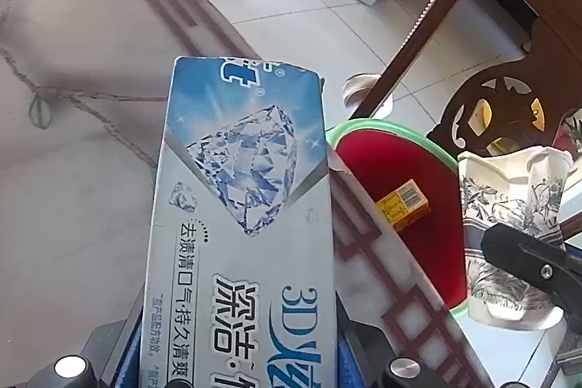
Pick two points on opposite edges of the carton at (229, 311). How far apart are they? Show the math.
Physical size ≈ 4.5 cm
Edge pixels: (143, 310), (334, 314)
Size in the image = √((334 - 143)² + (314 - 310)²) = 191 px
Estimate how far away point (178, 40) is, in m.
0.307
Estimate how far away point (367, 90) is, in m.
0.631
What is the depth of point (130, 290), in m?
0.209
